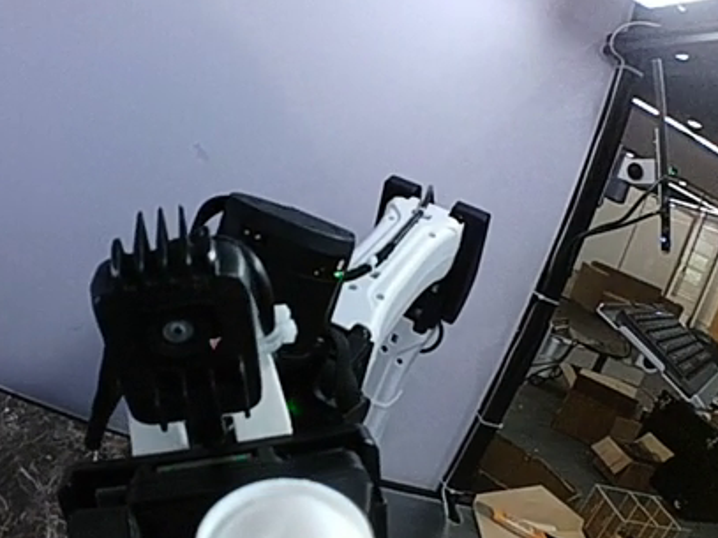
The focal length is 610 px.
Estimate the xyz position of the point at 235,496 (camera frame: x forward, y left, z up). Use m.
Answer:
(0.072, 0.015, -0.029)

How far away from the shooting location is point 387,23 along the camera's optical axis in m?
0.732

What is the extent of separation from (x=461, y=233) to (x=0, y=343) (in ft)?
2.250

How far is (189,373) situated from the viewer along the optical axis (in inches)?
6.03

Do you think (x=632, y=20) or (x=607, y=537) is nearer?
(x=632, y=20)

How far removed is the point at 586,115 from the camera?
79.5cm

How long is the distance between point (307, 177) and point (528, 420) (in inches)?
127.65

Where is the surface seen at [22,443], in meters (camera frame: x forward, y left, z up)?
(0.642, 0.407, -0.220)

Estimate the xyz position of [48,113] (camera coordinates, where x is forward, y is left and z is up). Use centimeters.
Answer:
(70.5, 40.4, 20.6)

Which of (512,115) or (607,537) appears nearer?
(512,115)

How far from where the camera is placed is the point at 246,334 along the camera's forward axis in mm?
150

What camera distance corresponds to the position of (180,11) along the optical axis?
2.281ft

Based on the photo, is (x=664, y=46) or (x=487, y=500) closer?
(x=664, y=46)

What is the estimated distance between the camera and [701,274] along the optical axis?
15.525 ft

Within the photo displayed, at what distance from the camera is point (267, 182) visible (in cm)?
76.7

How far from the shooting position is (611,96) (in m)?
0.791

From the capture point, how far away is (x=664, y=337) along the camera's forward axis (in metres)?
0.759

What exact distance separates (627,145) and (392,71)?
1.173 ft

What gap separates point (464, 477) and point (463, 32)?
0.655 meters

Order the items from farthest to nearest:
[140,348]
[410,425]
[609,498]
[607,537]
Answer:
[609,498] → [607,537] → [410,425] → [140,348]

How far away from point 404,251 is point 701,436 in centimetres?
347.4

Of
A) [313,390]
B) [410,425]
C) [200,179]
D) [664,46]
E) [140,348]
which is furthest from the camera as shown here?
[410,425]

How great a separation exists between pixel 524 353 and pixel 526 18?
46.8 centimetres
